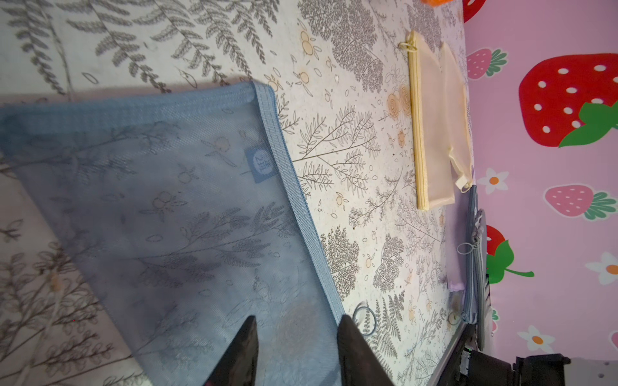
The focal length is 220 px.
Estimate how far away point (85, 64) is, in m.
0.090
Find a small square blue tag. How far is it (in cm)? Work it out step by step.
Position in the image: (260, 160)
Edge pixels: (249, 167), (273, 158)
Span in pixels = √((273 − 249)² + (167 − 158)²) = 26 px
Real span ≈ 1.7 cm
Depth = focal length × real span ÷ span in pixels = 220 × 1.7 ÷ 26 = 14.4 cm
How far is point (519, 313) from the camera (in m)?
0.533
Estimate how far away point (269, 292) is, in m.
0.140
